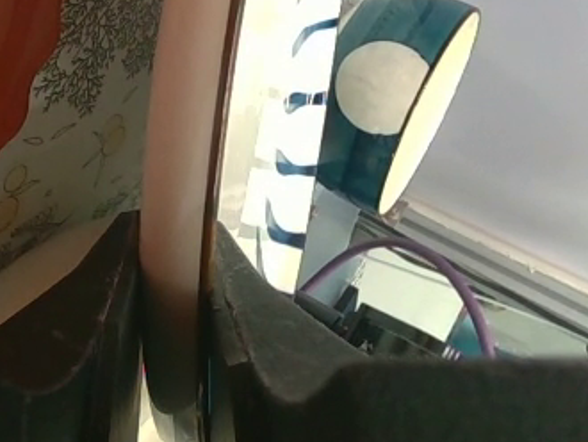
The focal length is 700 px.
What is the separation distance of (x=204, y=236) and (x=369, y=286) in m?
0.67

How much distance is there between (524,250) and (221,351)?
2.144ft

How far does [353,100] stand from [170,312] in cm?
22.2

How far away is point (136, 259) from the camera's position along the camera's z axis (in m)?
0.11

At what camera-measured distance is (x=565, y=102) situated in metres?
0.54

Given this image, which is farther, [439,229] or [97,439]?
[439,229]

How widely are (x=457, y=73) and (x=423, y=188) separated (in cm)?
32.9

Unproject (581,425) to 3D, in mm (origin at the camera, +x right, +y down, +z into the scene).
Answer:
(13, 9, 35)

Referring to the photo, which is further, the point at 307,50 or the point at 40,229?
the point at 307,50

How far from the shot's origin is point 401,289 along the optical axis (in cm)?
74.9

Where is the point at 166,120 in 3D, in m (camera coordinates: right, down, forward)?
(-0.018, -0.014, 0.098)

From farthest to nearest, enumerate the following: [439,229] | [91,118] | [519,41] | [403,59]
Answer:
[439,229], [519,41], [403,59], [91,118]

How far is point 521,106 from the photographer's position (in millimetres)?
568

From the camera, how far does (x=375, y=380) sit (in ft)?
0.12

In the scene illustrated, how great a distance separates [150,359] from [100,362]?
0.04 metres

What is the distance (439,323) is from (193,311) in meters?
0.66

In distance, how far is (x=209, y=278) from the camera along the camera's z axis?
0.343 ft

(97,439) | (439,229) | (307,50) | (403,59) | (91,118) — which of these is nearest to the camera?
(97,439)

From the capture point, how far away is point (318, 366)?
76 mm

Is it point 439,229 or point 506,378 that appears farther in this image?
point 439,229

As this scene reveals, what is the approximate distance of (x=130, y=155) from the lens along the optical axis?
231 millimetres

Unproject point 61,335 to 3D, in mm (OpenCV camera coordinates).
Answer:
(-28, 14, 82)

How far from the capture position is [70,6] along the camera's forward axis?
164 millimetres
